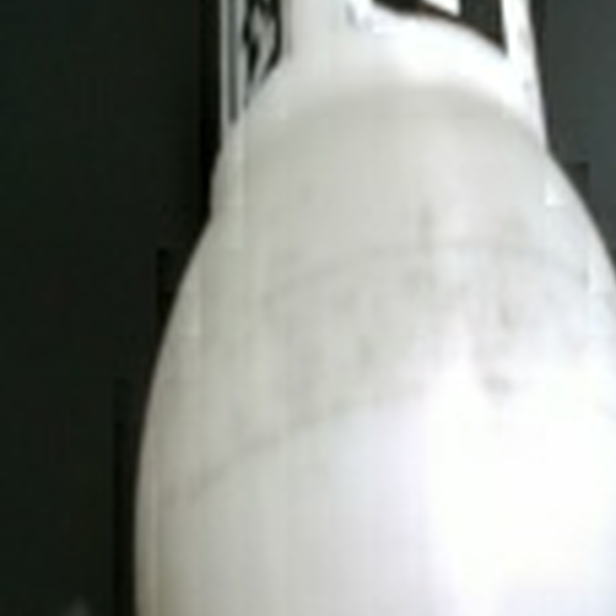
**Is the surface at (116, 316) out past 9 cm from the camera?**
Yes

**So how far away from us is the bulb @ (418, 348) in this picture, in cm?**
Close to 7.7 cm.

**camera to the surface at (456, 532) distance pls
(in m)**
Approximately 0.075 m.

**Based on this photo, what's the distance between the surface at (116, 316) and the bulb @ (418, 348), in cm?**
That's roughly 8.1 cm.

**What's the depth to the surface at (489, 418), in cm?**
The surface at (489, 418) sits about 7.6 cm away.

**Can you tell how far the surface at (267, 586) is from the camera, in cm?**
Somewhere near 7.8 cm.

